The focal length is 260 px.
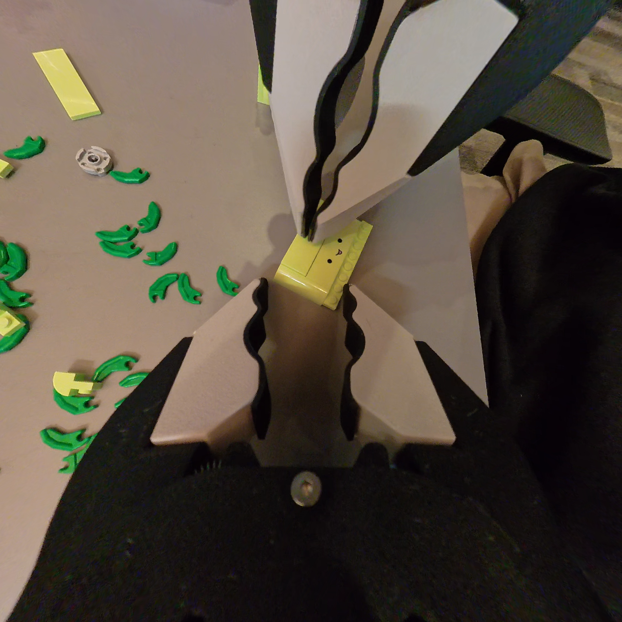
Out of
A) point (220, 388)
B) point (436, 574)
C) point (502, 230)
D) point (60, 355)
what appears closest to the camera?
point (436, 574)

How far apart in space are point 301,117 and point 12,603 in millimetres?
215

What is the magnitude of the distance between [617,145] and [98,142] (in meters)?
2.42

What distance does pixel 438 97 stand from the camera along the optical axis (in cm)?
7.4

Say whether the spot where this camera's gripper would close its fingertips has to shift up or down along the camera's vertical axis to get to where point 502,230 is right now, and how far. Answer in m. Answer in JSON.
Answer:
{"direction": "up", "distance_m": 0.050}

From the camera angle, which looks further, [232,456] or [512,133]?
[512,133]

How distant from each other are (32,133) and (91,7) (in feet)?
0.35

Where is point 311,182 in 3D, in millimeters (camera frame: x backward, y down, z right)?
(-115, -57, 0)

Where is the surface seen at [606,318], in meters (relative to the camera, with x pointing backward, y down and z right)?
(-0.141, 0.004, 0.160)

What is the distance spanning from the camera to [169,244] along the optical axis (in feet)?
0.48

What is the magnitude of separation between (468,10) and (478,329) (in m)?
0.16

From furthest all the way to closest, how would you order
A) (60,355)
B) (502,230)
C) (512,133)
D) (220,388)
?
(512,133)
(502,230)
(60,355)
(220,388)

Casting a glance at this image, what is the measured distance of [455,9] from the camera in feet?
0.20

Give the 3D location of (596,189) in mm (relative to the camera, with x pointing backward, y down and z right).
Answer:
(-197, -92, 216)

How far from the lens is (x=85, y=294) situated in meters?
0.13

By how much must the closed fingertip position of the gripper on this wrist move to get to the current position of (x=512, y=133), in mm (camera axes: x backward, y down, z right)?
(-135, -181, 222)

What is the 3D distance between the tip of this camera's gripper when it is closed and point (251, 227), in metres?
0.05

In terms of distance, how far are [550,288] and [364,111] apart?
184 mm

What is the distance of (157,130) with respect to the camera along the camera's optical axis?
0.533ft

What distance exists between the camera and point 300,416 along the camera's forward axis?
0.14 meters

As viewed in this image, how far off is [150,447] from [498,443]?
0.269 ft

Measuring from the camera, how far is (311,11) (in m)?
0.07

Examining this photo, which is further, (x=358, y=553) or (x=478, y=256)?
(x=478, y=256)

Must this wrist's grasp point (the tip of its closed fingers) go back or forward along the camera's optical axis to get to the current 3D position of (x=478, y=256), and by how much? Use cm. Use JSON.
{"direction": "forward", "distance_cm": 7.1}

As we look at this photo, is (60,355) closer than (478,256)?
Yes

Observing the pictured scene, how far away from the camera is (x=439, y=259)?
0.18m

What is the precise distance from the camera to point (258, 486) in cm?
5.1
